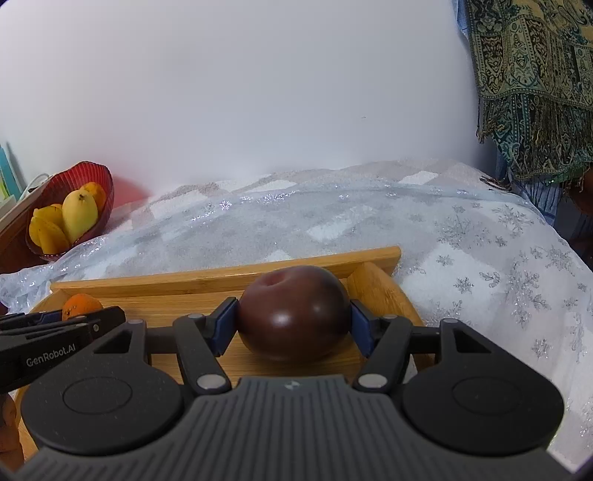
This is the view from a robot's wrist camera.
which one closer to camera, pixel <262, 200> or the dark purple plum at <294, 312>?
The dark purple plum at <294, 312>.
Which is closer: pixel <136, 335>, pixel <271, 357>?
Pixel <136, 335>.
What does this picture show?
A black robot gripper is over a wooden tray with a dark, round, plum-like object between its fingers, on a table covered with a snowflake-patterned cloth, with a red bowl of fruit off to the left.
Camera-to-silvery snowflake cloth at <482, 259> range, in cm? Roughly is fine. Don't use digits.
Twenty-one centimetres.
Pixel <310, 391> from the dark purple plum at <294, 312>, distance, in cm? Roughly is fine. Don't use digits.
Six centimetres.
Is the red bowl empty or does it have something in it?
The red bowl has yellow and orange fruit in it.
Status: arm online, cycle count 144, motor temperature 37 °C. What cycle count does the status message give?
The cycle count is 144.
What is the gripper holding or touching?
A dark, round, plum-like object.
